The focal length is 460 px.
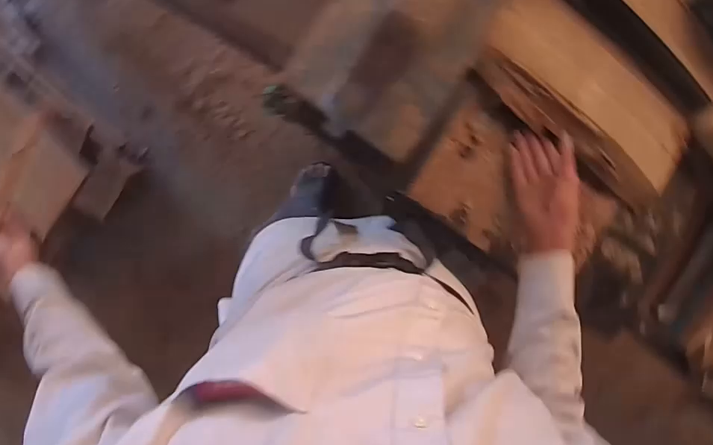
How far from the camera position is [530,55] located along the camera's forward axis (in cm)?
56.4

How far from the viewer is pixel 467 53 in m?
0.54

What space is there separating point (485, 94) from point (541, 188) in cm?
15.3

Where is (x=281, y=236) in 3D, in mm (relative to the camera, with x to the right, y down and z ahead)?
(-108, 21, 658)

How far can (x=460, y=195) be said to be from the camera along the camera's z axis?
649 mm

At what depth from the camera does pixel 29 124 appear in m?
1.08

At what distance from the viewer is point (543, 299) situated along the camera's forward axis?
1.705 feet

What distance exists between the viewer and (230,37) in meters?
0.62

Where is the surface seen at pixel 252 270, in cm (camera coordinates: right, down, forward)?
(-14.3, 6.9, 62.6)

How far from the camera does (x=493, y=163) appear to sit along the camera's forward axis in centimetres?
63.3

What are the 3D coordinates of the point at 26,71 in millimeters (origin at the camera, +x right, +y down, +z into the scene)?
(-1061, -459, 1133)

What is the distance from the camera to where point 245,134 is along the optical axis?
1.49 meters

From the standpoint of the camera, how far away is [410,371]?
0.30 m
